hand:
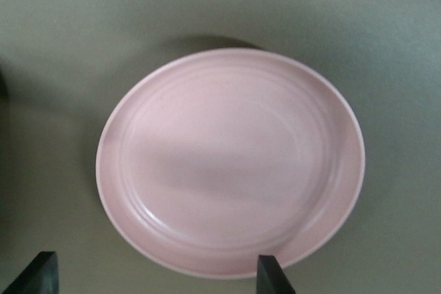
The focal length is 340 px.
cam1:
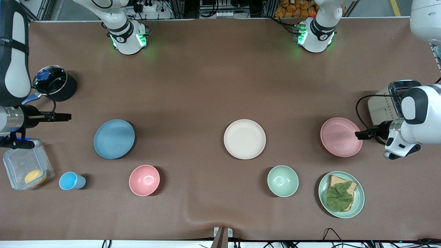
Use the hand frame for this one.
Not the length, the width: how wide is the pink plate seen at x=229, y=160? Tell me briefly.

Something like 0.199 meters.

